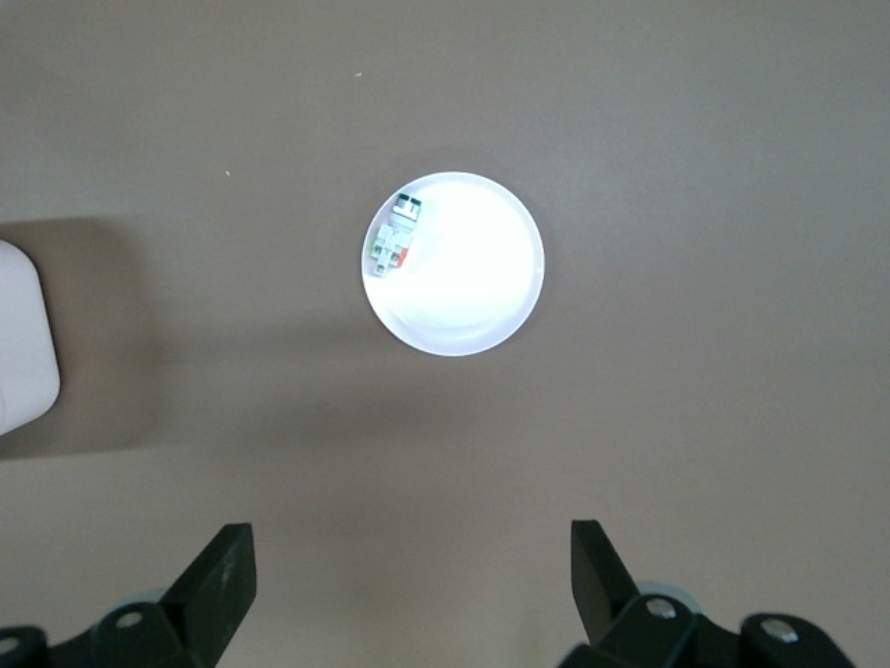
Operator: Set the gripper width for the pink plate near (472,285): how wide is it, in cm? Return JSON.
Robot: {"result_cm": 18.4}
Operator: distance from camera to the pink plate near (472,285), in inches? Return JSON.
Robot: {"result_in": 22.1}
